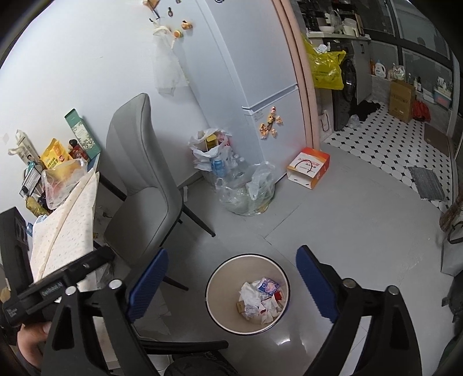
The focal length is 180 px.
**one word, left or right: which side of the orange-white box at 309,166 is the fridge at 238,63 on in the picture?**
Left.

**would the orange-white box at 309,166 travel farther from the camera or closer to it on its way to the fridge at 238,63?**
Closer.

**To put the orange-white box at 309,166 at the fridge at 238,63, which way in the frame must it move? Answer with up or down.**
Up.

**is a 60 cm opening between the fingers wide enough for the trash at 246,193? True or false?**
True.

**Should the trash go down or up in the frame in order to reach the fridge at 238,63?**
Up.

